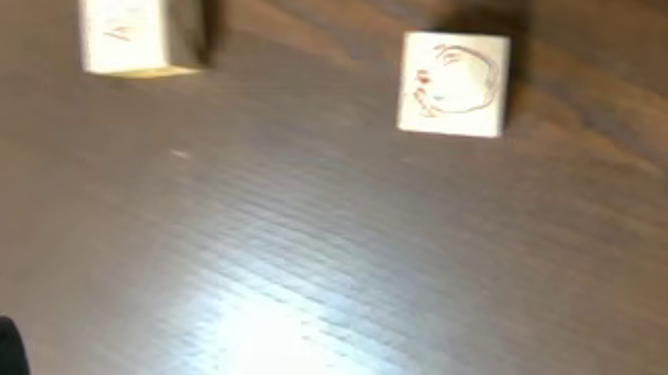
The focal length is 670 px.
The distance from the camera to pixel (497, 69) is 7.7 inches.
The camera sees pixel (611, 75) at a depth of 8.4 inches.
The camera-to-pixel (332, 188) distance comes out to 9.5 inches.
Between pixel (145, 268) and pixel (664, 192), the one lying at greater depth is pixel (145, 268).
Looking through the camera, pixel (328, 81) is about 9.3 inches away.
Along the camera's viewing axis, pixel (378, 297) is 9.4 inches out.
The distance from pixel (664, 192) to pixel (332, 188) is 4.3 inches.
